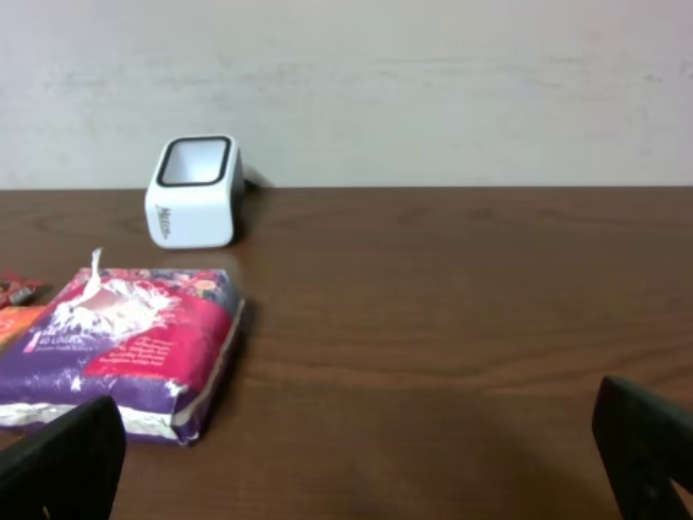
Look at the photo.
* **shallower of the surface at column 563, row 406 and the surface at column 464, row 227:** The surface at column 563, row 406.
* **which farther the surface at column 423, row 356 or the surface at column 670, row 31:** The surface at column 670, row 31.
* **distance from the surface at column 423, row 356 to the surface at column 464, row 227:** 21 centimetres.
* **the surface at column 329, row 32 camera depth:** 52 centimetres.
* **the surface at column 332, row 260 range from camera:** 46 centimetres.
